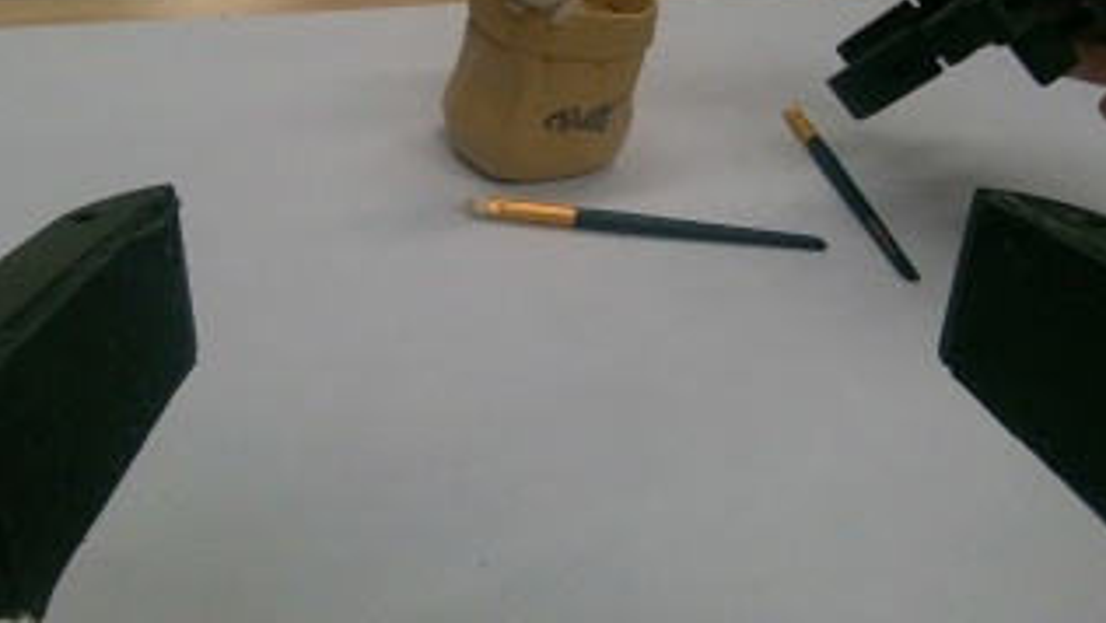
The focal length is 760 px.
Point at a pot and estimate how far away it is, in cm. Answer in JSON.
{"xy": [551, 50], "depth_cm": 29.4}
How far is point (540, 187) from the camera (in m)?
0.330
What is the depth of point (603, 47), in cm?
30.0
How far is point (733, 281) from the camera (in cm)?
29.3
